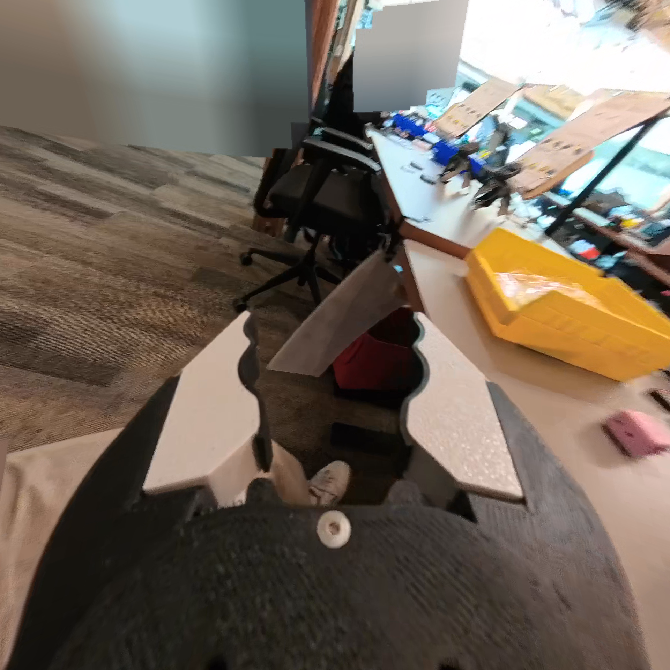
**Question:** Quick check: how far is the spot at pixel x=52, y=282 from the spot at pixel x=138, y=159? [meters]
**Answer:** 1.43 meters

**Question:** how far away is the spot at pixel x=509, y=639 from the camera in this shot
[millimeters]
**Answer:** 39 millimeters

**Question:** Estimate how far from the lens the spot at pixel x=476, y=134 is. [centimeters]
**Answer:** 456 centimeters

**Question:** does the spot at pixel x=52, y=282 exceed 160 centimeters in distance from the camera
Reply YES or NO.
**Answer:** NO

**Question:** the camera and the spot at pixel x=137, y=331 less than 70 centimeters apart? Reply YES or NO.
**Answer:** NO

